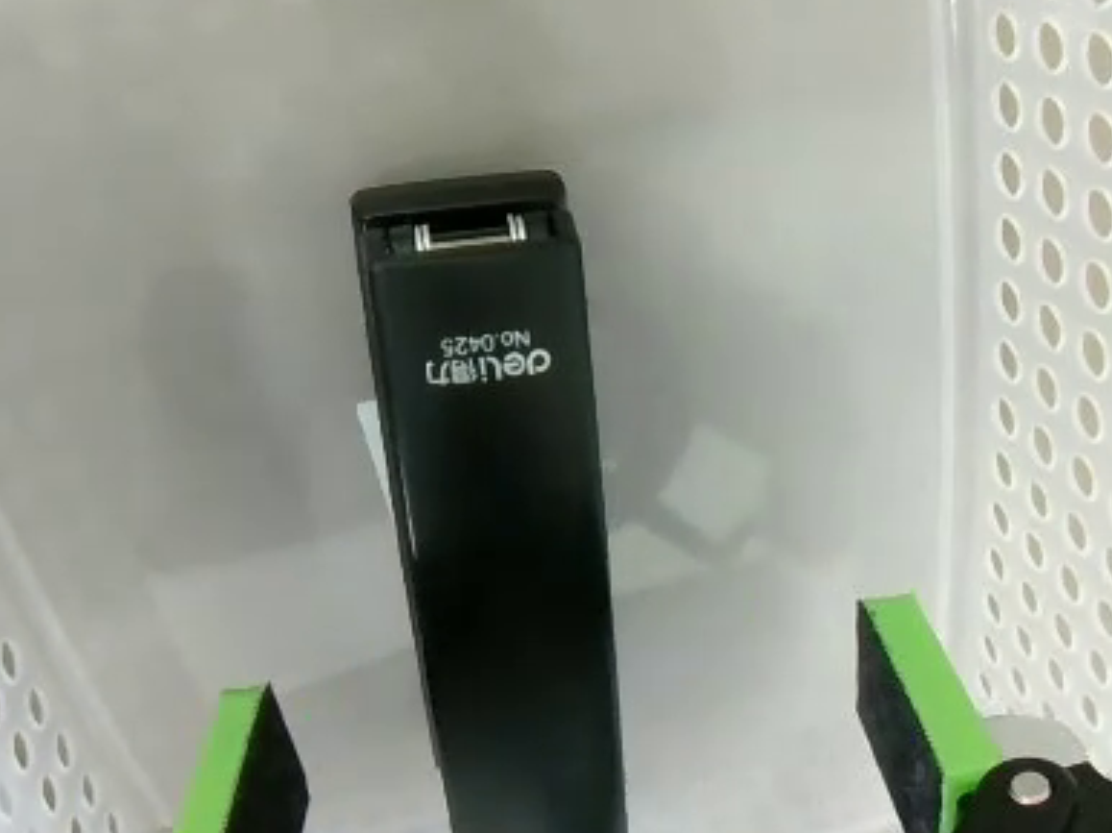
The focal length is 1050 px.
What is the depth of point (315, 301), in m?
0.165
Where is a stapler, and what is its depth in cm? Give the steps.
Pixel: (494, 523)
Endpoints: (402, 564), (605, 537)
Size in pixels = sqrt((605 - 402)^2 + (564 - 537)^2) = 205 px
Physical size: about 2.8 cm
Depth = focal length * physical size / size in pixels = 1050 * 2.8 / 205 = 14.3 cm
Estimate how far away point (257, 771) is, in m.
0.126
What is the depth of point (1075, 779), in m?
0.094
